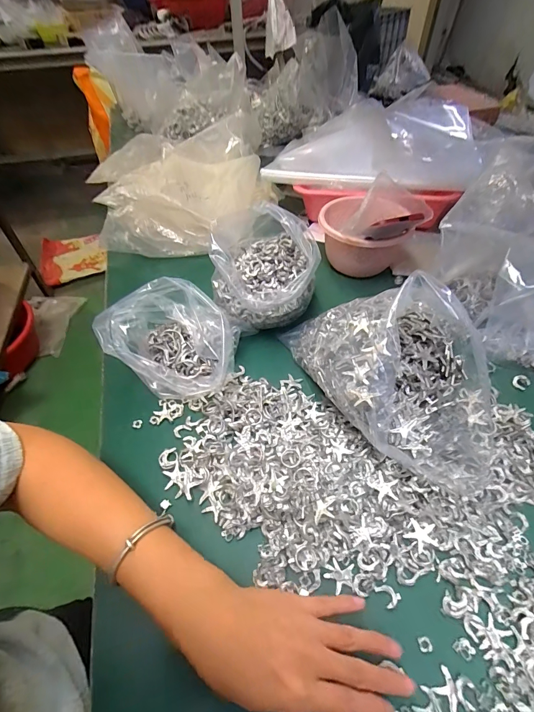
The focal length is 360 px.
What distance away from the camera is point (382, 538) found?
0.328 meters

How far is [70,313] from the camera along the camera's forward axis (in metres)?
1.568

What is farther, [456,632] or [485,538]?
[485,538]

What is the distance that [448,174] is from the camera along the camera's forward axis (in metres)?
0.671

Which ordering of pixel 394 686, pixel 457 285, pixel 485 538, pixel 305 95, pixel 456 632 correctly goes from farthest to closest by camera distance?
pixel 305 95 → pixel 457 285 → pixel 485 538 → pixel 456 632 → pixel 394 686

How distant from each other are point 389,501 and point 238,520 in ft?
0.473

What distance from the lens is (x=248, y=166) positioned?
0.741 meters

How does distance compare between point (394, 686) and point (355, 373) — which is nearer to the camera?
point (394, 686)

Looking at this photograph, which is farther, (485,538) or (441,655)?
(485,538)

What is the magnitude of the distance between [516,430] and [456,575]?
174mm

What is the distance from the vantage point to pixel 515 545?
0.332 meters

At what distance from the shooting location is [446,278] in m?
0.515

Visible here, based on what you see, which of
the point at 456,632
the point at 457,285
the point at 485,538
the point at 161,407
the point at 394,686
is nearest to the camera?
the point at 394,686

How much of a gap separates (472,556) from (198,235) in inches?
23.05

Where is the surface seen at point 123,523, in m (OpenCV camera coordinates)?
(-0.115, 0.134, 0.287)

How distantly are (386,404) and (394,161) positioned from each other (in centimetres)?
51.5

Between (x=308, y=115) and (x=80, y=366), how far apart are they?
1123 millimetres

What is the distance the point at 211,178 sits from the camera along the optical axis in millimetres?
734

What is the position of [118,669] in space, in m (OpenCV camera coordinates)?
(-0.116, 0.245, 0.281)

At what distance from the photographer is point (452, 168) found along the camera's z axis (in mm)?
677

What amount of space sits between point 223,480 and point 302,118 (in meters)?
0.903

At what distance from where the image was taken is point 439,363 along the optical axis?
1.227 ft

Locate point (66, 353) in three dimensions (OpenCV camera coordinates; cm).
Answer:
(-79.1, -0.9, 141.7)
